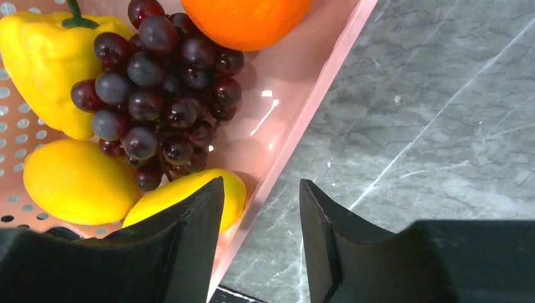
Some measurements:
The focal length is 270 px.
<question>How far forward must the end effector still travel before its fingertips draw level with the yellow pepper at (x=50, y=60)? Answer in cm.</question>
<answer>6.1 centimeters</answer>
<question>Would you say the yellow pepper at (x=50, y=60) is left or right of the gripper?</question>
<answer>left</answer>
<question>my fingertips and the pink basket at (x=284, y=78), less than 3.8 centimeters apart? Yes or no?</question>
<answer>no</answer>
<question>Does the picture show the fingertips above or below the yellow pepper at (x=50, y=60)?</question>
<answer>below</answer>
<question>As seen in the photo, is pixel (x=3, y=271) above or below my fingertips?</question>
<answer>below</answer>
